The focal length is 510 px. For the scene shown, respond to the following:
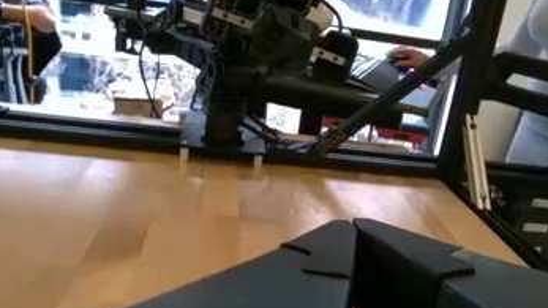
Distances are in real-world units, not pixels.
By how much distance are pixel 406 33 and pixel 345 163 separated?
6.950 ft

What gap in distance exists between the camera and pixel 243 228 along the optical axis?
1.787 ft

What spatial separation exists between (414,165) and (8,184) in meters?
0.565

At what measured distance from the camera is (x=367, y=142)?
34.65 inches

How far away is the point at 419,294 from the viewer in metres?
0.069

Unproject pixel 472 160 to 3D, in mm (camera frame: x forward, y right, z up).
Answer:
(735, 293, -9)

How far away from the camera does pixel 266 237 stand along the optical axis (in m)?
0.532

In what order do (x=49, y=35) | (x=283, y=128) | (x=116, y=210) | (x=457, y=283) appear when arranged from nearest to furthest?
1. (x=457, y=283)
2. (x=116, y=210)
3. (x=283, y=128)
4. (x=49, y=35)

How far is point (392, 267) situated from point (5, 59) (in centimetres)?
260.2

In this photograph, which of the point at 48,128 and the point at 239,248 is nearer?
the point at 239,248

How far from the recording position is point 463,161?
785 millimetres

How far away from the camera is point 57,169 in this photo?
2.012 feet

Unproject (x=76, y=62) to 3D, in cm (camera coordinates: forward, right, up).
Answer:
(272.8, -102.5, 47.9)

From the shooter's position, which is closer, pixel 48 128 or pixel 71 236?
pixel 71 236

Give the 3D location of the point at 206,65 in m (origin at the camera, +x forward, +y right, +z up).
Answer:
(0.754, -0.097, 0.129)

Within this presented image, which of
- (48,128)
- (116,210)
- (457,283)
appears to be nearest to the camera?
(457,283)

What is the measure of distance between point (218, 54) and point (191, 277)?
365 millimetres

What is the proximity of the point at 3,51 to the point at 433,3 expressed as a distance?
6.890 ft

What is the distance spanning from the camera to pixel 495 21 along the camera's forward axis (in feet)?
2.353

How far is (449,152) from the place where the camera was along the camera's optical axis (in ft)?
2.607

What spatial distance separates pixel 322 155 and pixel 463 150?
22.1 centimetres

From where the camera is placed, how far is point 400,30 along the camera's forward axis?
2.700 metres

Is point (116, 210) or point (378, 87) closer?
point (116, 210)
